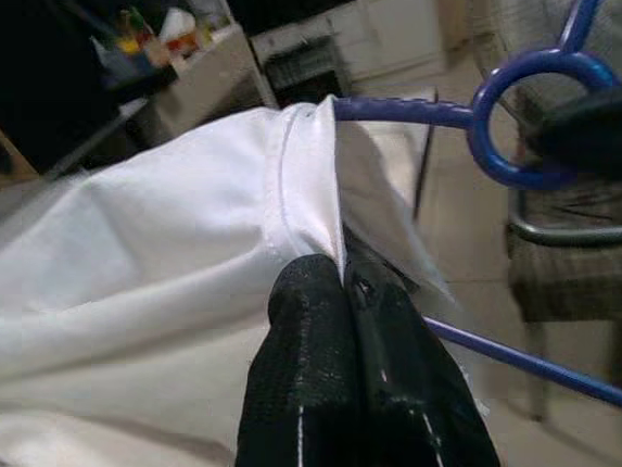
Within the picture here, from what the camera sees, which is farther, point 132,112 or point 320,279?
point 132,112

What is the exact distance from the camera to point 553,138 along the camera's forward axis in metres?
0.119

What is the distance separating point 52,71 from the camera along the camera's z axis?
2.833 feet

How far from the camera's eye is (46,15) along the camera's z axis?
2.803 feet

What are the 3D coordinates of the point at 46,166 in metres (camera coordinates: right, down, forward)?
(-0.520, -0.131, 0.853)

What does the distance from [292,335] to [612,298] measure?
0.691 metres

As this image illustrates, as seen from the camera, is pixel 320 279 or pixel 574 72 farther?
pixel 574 72

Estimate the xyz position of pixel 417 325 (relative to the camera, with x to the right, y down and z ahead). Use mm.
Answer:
(16, 14, 68)

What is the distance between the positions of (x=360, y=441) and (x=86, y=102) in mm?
1034

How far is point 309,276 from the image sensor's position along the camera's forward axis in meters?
0.079

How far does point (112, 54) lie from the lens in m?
1.090

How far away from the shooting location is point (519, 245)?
0.691 m

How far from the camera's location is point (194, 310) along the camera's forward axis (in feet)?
0.384

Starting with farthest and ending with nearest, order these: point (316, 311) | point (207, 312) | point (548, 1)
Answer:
point (548, 1) > point (207, 312) > point (316, 311)

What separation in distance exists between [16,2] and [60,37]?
85mm

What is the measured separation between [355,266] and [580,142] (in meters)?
0.075

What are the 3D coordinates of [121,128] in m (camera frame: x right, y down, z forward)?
(-0.437, -0.239, 1.006)

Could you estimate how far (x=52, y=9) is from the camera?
865mm

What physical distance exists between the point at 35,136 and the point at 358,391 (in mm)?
966

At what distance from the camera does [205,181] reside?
0.413 feet

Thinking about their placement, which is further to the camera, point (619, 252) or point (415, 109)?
point (619, 252)

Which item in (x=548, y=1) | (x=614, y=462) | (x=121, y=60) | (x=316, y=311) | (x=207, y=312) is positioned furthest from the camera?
(x=121, y=60)
